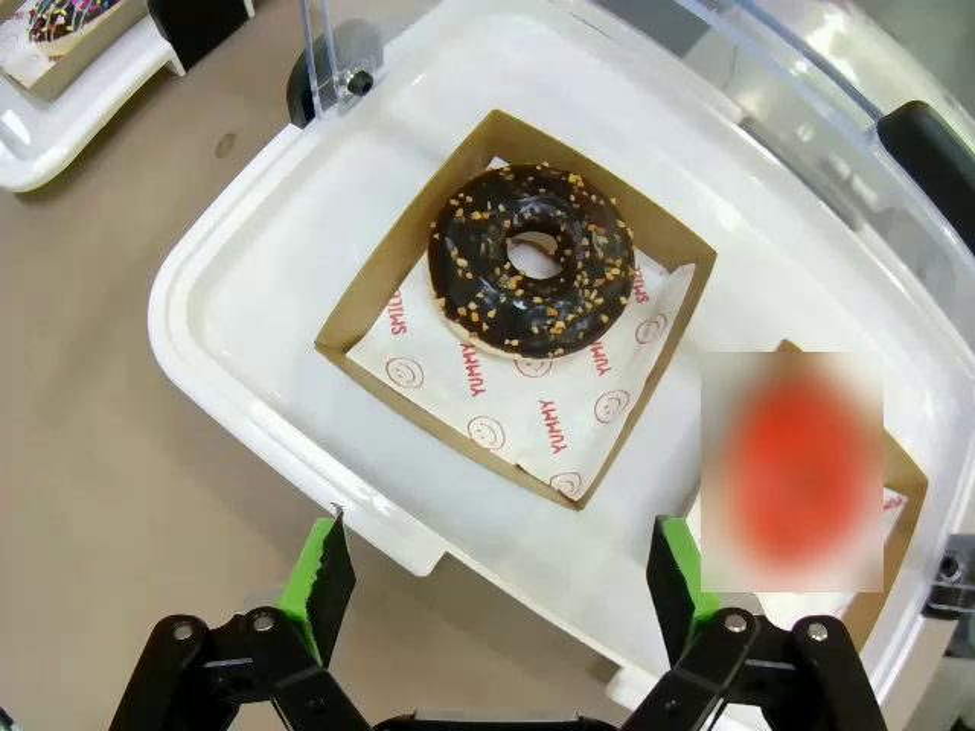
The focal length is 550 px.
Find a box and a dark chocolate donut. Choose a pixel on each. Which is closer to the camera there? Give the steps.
Box: at (503, 136), depth ≈ 24.8 cm
Dark chocolate donut: at (512, 312), depth ≈ 22.1 cm
Comparison: 22.1 < 24.8
Closer: dark chocolate donut
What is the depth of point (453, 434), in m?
0.23
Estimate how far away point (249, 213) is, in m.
0.23
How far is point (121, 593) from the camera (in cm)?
21.6
